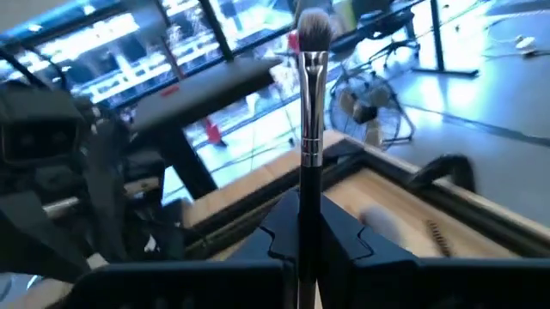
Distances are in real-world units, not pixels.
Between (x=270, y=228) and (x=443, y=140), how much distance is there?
6.803 feet

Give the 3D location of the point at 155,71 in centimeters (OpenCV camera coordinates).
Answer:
(-132.0, -89.0, 296.2)

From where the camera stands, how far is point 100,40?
2.806 meters

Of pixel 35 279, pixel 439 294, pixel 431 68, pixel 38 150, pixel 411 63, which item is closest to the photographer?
pixel 439 294

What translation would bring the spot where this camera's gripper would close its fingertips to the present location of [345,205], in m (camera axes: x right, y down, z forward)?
(0.081, 0.052, 0.280)

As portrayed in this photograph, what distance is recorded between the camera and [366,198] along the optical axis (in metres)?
0.386

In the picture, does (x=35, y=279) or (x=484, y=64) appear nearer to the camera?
(x=35, y=279)

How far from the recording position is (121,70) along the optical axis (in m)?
2.888

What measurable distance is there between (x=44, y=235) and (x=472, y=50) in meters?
3.566

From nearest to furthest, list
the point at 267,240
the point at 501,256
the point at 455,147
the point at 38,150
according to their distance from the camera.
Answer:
the point at 267,240 < the point at 38,150 < the point at 501,256 < the point at 455,147

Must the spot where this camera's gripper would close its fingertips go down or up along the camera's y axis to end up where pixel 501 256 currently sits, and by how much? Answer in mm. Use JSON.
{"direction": "down", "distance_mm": 74}

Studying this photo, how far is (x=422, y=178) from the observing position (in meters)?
0.333

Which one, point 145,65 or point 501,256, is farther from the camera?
point 145,65

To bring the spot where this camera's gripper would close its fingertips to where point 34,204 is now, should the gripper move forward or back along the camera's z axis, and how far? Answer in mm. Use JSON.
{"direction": "forward", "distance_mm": 80}

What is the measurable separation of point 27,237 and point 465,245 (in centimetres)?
36.1

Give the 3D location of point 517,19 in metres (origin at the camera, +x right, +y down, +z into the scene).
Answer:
(2.608, -1.492, 3.043)

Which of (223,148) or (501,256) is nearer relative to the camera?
(501,256)

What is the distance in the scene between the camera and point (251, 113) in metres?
3.350

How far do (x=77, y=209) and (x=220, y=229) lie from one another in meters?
0.218

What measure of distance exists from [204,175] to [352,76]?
2.619 m

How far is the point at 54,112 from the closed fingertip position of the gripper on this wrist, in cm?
20.9

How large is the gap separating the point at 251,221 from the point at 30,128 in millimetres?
282

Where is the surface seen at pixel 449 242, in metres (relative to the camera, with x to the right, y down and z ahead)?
(0.174, 0.090, 0.285)

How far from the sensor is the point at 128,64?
289.2 centimetres

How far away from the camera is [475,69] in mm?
2468

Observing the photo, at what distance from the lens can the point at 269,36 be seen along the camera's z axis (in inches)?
120.86

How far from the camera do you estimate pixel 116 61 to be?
2.847 m
